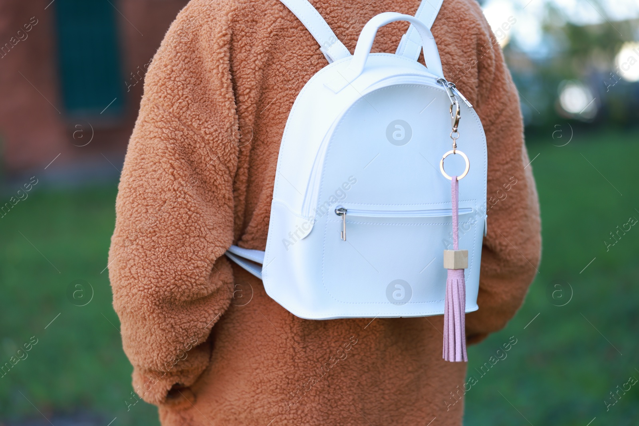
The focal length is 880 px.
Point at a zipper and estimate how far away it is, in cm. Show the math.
Pixel: (392, 214)
Edges: (335, 213), (471, 209)
Apparent size = √((471 − 335)² + (213 − 209)²) = 136 px
Physical size ≈ 15.7 cm
Distance from the camera = focal length × physical size / apparent size = 880 × 15.7 / 136 = 101.6 cm
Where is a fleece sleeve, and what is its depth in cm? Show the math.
Pixel: (175, 210)
Edges: (156, 402), (188, 6)
Apparent size = √((188 − 156)² + (402 − 6)²) = 397 px
Physical size ≈ 46.0 cm
Distance from the camera = focal length × physical size / apparent size = 880 × 46.0 / 397 = 102.0 cm
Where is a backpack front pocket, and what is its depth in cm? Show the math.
Pixel: (391, 253)
Edges: (322, 265), (473, 240)
Apparent size = √((473 − 322)² + (265 − 240)²) = 153 px
Physical size ≈ 17.7 cm
Distance from the camera = focal length × physical size / apparent size = 880 × 17.7 / 153 = 101.8 cm
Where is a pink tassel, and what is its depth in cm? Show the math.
Pixel: (455, 298)
Edges: (455, 176), (455, 360)
Apparent size = 360 − 176 = 184 px
Physical size ≈ 21.5 cm
Distance from the camera = focal length × physical size / apparent size = 880 × 21.5 / 184 = 102.8 cm
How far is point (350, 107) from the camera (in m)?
0.978
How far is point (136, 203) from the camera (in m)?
1.017
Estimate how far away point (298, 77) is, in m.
1.044
